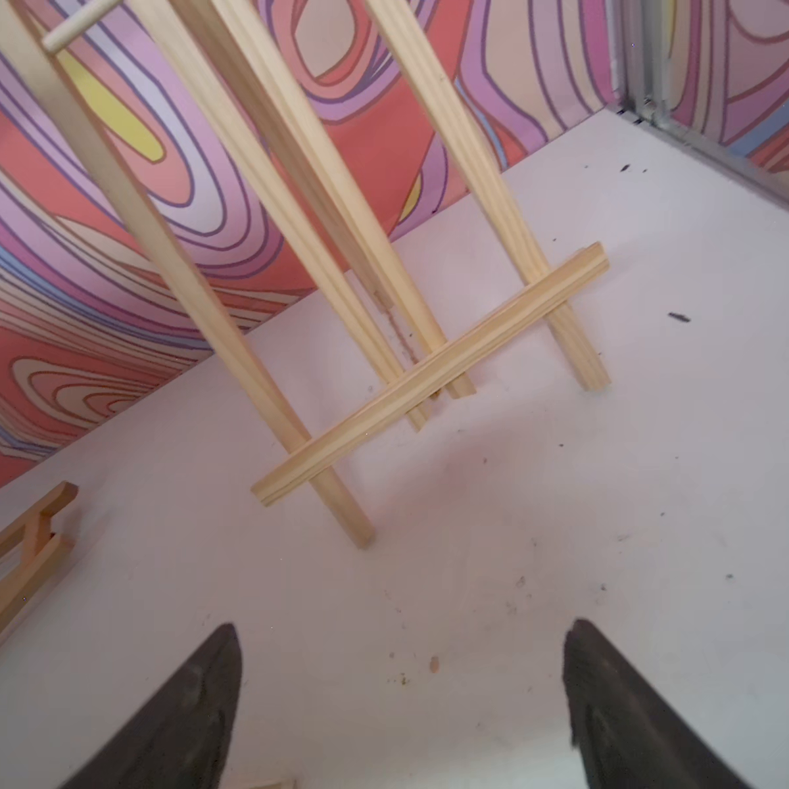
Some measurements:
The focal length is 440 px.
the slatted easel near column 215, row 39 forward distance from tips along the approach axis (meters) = 0.183
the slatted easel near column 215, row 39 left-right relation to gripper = left
